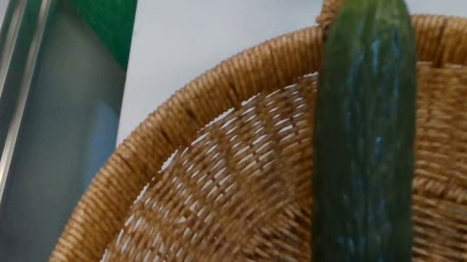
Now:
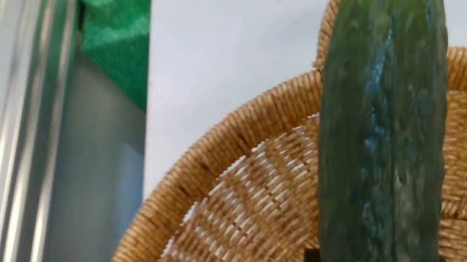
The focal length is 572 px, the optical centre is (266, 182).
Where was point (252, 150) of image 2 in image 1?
[242, 103]
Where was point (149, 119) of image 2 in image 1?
[132, 68]
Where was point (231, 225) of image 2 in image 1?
[210, 180]
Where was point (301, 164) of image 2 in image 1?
[290, 126]
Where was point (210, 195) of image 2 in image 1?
[192, 145]
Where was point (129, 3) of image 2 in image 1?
out of view
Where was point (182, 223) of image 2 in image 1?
[160, 170]
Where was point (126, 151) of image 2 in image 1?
[100, 109]
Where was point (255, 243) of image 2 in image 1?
[233, 202]
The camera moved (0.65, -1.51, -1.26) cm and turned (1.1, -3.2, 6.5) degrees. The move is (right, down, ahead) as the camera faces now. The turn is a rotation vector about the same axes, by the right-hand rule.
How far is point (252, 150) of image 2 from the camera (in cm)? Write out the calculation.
Same point in image 1: (242, 103)
Lens distortion: small
Without the rotation = (242, 103) rotated by (-1.1, 3.2, -6.5) degrees = (266, 116)
Parallax in y = 116 - 150 = -34 px
Pixels from centre = 116 - 182 = -66 px
Depth = (focal length · move down - pixels from centre · move ahead) / parallax = (572 · (-1.51) - (-66) · (-1.26)) / (-34) = (-863.72 - 83.16) / (-34) = -946.88 / (-34) = 27.8 cm
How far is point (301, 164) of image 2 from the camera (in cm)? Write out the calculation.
Same point in image 1: (290, 126)
Lens distortion: small
Without the rotation = (290, 126) rotated by (-1.1, 3.2, -6.5) degrees = (316, 133)
Parallax in y = 133 - 164 = -31 px
Pixels from centre = 133 - 182 = -49 px
Depth = (focal length · move down - pixels from centre · move ahead) / parallax = (572 · (-1.51) - (-49) · (-1.26)) / (-31) = (-863.72 - 61.74) / (-31) = -925.46 / (-31) = 29.9 cm
